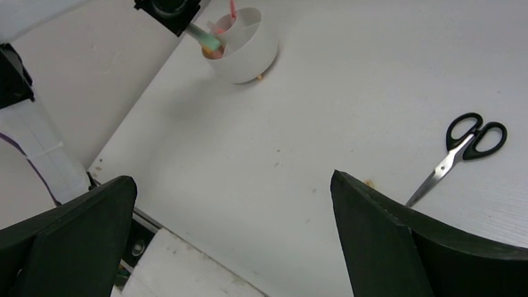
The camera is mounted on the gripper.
I'm aiming for the scissors seen at [461, 148]: left or right from here?

right

How far past the fingertips, in the pointing direction, is the scissors seen at [461, 148]?

7.3 inches

